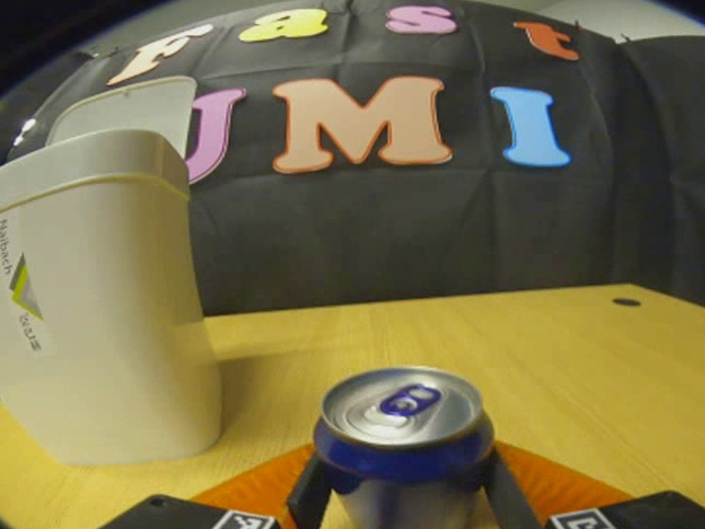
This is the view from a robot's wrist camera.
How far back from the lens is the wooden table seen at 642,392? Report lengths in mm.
It's roughly 216mm from the lens.

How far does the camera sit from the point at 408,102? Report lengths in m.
Looks like 0.646m.

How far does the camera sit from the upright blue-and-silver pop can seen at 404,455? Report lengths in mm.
Maybe 93mm.

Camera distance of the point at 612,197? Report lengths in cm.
It's about 61.4cm away.

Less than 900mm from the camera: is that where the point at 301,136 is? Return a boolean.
true

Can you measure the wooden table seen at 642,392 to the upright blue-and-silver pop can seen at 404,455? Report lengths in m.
It comes to 0.288m.

